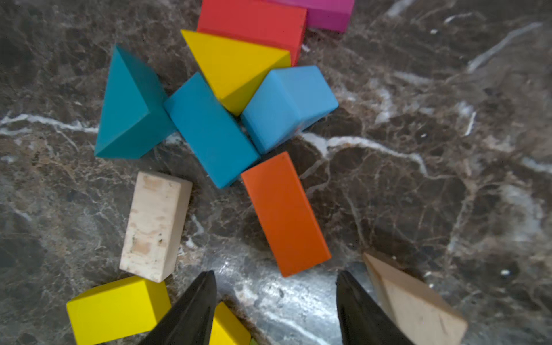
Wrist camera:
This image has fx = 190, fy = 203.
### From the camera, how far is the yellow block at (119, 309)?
0.121 metres or so.

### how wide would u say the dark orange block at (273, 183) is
roughly 0.029 metres

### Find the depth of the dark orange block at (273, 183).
Roughly 0.106 metres.

